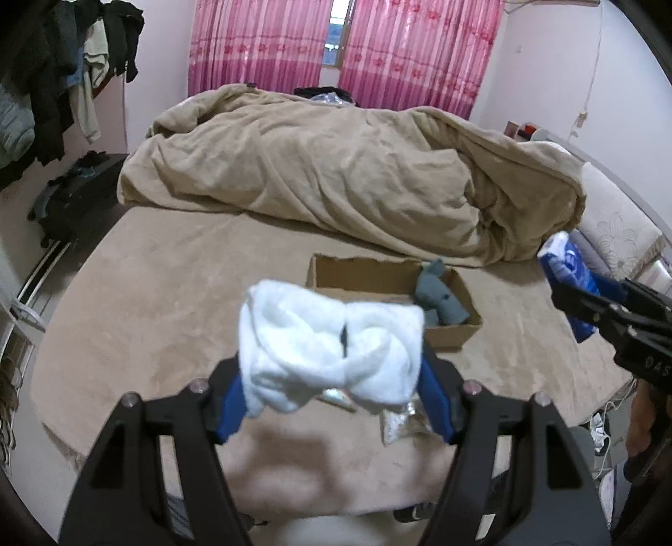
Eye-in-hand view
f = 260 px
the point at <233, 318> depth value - 0.3 metres
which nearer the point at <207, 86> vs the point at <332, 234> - the point at <332, 234>
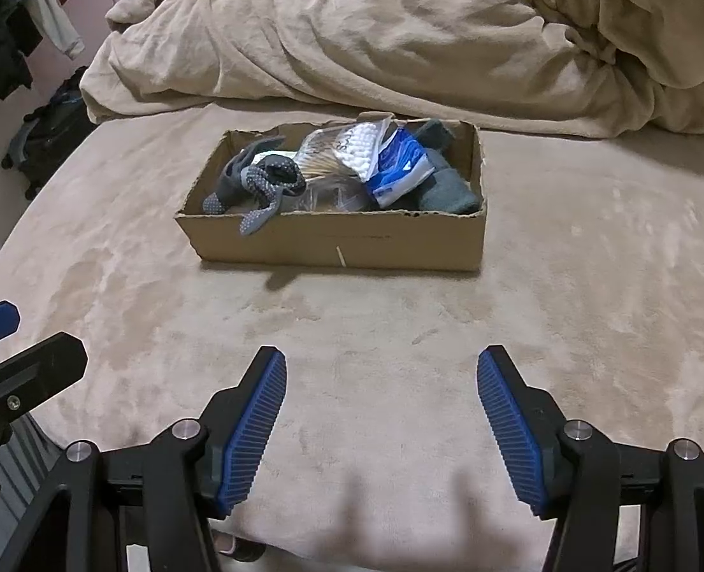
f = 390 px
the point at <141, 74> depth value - 0.5 metres
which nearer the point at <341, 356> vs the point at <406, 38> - the point at <341, 356>
